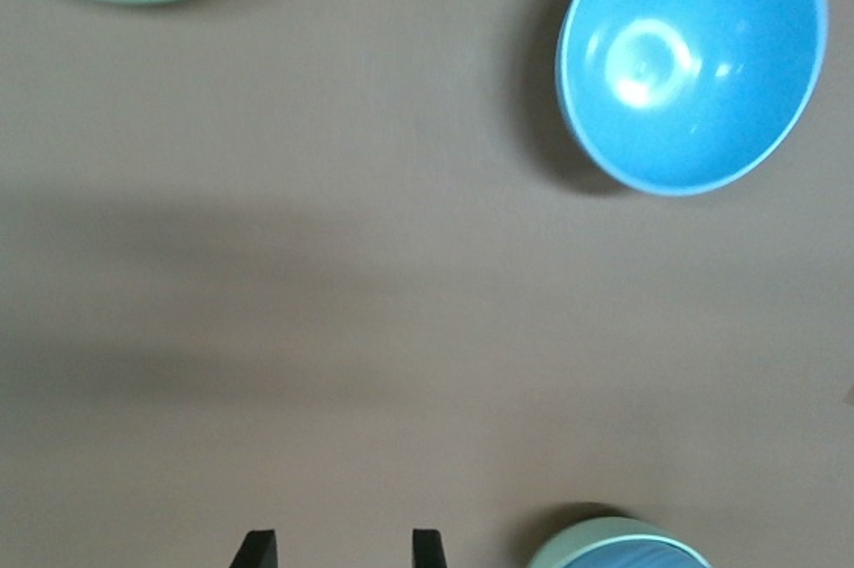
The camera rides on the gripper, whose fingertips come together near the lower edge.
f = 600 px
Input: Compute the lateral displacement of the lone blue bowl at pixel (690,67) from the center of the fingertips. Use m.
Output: 0.185 m to the right.
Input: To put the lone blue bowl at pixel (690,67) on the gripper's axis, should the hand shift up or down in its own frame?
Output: Up.
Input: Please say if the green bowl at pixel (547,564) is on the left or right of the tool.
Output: Right.
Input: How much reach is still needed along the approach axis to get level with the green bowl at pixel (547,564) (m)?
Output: 0.220 m.
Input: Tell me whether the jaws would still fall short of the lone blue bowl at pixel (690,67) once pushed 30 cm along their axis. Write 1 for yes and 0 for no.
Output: 0
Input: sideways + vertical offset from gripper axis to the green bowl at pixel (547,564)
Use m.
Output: 0.118 m to the right, 0.107 m down.
